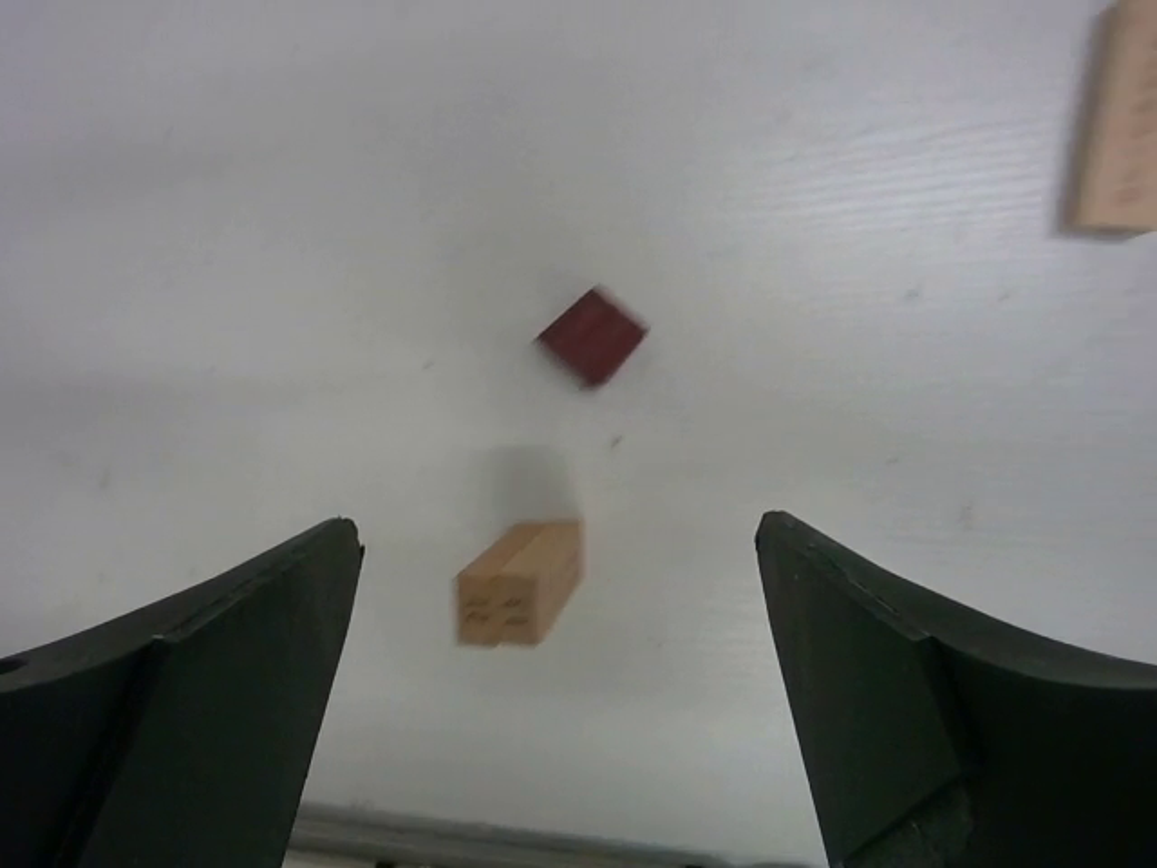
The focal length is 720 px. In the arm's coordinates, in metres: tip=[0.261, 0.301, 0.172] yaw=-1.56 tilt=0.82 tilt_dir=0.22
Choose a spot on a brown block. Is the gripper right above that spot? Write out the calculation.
Brown block: pixel (516, 588)
Spot straight below the gripper: (651, 457)
Error right in the picture ≈ -0.034 m
Error up in the picture ≈ -0.036 m
Picture right, in the arm's axes = (cos(yaw), sin(yaw)) = (cos(-1.56), sin(-1.56)) = (0.011, -1.000)
Picture up, in the arm's axes = (-sin(yaw), cos(yaw)) = (1.000, 0.011)
Move = error right × picture right + error up × picture up = -0.034 × (0.011, -1.000) + (-0.036) × (1.000, 0.011) = (-0.036, 0.034) m
New position = tip + move = (0.261, 0.301) + (-0.036, 0.034) = (0.225, 0.335) m
Distance to move = √((-0.036)² + 0.034²) = 0.050 m
Lined up (within 0.02 m)? 0.050 ≥ 0.02, so no
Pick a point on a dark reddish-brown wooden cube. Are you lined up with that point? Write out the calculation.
Dark reddish-brown wooden cube: pixel (592, 339)
Spot straight below the gripper: (651, 457)
Error right in the picture ≈ -0.019 m
Error up in the picture ≈ 0.047 m
Picture right, in the arm's axes = (cos(yaw), sin(yaw)) = (cos(-1.56), sin(-1.56)) = (0.011, -1.000)
Picture up, in the arm's axes = (-sin(yaw), cos(yaw)) = (1.000, 0.011)
Move = error right × picture right + error up × picture up = -0.019 × (0.011, -1.000) + 0.047 × (1.000, 0.011) = (0.047, 0.020) m
New position = tip + move = (0.261, 0.301) + (0.047, 0.020) = (0.308, 0.321) m
Distance to move = √(0.047² + 0.020²) = 0.051 m
Lined up (within 0.02 m)? 0.051 ≥ 0.02, so no
